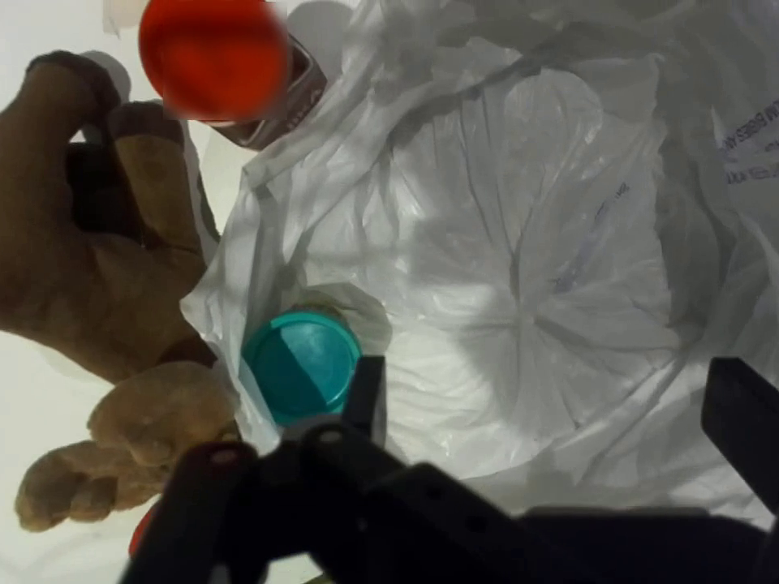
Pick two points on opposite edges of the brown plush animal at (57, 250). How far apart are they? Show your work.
Real size ≈ 18.0 cm
Edge pixels: (26, 73), (106, 516)
Apparent size = √((106 - 26)² + (516 - 73)²) = 450 px
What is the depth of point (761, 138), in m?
0.293
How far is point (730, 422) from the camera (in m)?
0.146
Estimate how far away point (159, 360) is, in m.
0.236
